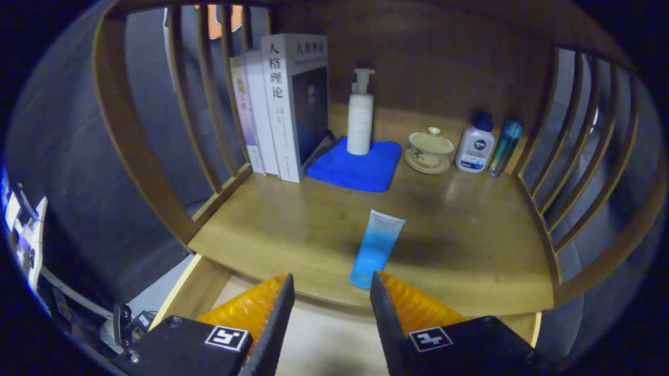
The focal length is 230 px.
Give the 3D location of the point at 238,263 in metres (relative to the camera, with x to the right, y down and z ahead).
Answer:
(-0.118, 0.106, 0.243)

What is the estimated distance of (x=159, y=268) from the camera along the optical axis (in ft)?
3.05

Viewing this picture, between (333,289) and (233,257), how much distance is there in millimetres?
132

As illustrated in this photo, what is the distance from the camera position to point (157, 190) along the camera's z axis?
19.9 centimetres

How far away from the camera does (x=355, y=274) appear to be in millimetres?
220

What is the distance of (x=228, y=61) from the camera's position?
0.809ft

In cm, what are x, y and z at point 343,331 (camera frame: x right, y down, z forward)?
(1.3, 24.2, 26.6)

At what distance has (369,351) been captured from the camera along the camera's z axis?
23.3 centimetres

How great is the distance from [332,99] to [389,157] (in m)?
0.17

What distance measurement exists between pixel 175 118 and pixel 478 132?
43.67 inches

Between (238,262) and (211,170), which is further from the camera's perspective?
(211,170)

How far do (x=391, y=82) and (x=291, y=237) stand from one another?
1.094 feet

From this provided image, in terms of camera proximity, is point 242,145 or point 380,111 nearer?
point 242,145

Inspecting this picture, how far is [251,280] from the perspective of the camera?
33.8 centimetres

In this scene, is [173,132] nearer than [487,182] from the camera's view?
No

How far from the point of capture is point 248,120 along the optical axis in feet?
1.03

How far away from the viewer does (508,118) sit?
0.31m
